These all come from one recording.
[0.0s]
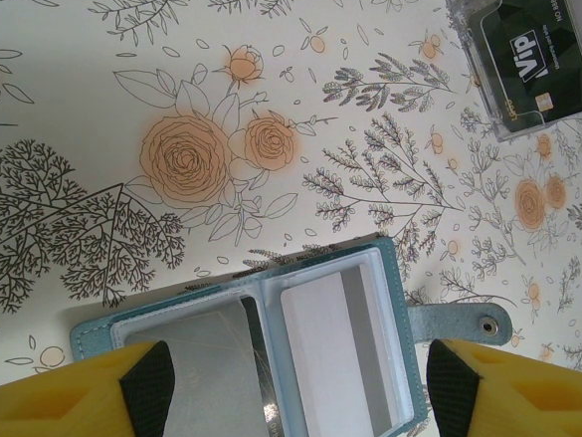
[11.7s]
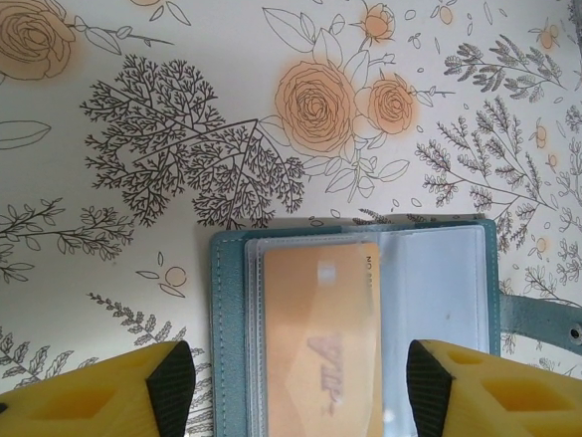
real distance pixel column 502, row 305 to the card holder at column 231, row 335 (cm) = 16
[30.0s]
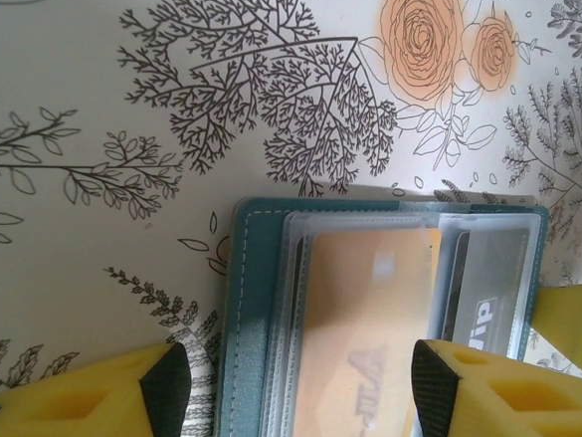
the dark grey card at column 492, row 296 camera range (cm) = 15
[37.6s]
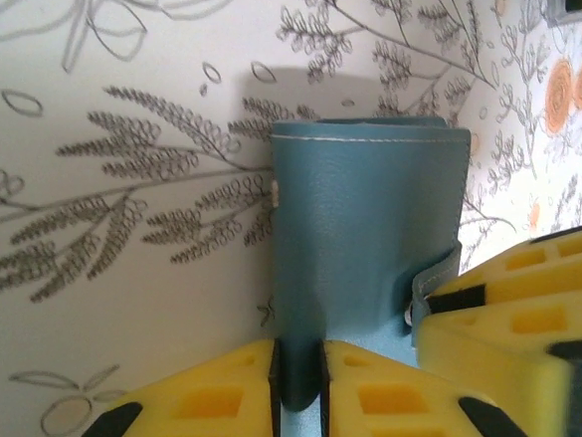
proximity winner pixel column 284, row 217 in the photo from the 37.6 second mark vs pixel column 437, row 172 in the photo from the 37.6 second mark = pixel column 284, row 217 in the photo from the 37.6 second mark
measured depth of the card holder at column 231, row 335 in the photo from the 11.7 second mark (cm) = 14
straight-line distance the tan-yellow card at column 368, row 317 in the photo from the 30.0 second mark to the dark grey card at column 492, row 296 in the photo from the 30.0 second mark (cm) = 7
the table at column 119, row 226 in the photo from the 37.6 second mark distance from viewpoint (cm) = 7
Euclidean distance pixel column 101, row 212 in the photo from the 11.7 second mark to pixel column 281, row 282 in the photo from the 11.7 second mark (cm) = 7
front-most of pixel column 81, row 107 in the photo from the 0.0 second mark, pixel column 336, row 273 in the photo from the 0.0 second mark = pixel column 81, row 107 in the photo from the 0.0 second mark
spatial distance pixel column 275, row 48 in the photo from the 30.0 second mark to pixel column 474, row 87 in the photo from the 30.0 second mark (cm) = 9
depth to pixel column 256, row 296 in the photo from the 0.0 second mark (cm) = 17
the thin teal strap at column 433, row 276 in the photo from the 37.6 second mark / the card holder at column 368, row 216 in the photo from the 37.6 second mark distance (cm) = 4
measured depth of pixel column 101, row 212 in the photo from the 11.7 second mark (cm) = 13
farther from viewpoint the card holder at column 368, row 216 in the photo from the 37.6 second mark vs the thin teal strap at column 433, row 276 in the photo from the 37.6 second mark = thin teal strap
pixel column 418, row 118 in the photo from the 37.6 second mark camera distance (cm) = 12
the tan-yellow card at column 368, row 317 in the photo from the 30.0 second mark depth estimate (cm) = 11
